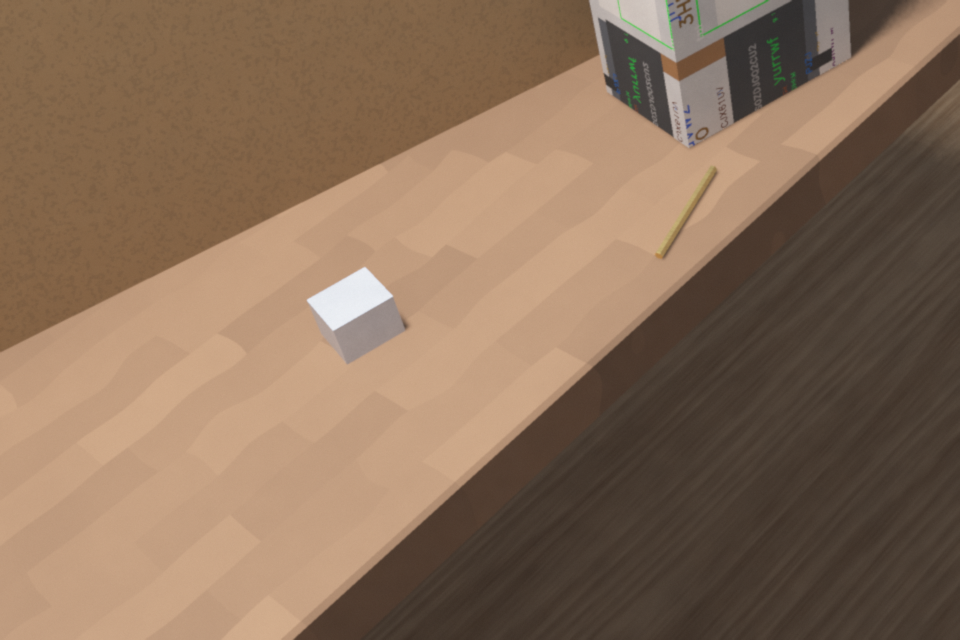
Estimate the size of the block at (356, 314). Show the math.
True span ≈ 3.3 cm
Edge pixels: (323, 334), (391, 295)
Apparent span = sqrt((391 - 323)^2 + (334 - 295)^2) = 78 px
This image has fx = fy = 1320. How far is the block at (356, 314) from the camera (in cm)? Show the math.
Depth = focal length * true span / apparent span = 1320 * 3.3 / 78 = 55.8 cm
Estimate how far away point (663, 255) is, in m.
0.544
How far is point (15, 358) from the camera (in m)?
0.596
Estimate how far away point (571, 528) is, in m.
1.254
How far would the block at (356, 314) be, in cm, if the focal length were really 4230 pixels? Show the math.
Depth = focal length * true span / apparent span = 4230 * 3.3 / 78 = 179.0 cm
